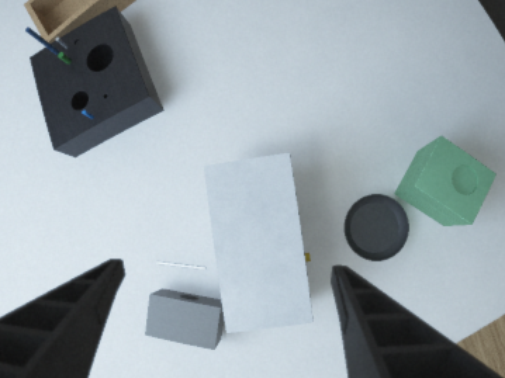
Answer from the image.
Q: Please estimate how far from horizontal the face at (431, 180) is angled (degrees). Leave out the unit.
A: 0
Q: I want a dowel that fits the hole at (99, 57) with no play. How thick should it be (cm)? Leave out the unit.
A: 3.6
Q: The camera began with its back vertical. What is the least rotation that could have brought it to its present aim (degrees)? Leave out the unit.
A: 82
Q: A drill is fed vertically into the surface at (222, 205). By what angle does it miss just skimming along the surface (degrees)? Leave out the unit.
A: 90
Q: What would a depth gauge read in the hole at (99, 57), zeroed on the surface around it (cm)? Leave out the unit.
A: 3.2
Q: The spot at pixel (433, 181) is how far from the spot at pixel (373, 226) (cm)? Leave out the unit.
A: 10.0
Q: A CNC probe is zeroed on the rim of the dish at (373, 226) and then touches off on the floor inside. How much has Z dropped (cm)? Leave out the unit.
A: 1.3
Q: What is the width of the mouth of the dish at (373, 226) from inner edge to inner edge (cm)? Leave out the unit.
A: 7.3
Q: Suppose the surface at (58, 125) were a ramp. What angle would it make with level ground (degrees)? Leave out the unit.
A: 0
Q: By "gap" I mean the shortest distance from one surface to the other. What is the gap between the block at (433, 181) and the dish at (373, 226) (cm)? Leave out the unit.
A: 0.8
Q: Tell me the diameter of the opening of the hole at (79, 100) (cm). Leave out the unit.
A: 2.4
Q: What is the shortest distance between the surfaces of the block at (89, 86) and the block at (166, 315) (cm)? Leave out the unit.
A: 19.6
